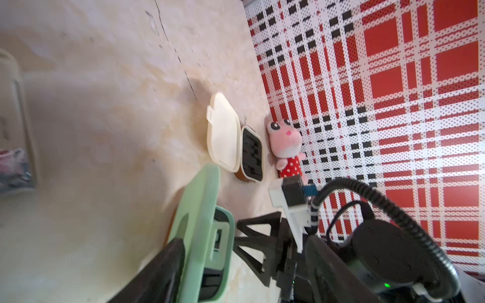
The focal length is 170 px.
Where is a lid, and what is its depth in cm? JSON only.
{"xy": [224, 125], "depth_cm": 27.1}
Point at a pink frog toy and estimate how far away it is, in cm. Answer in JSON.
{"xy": [285, 137], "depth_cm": 47.6}
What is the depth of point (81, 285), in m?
0.126
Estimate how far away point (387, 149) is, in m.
0.535
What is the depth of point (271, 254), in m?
0.235
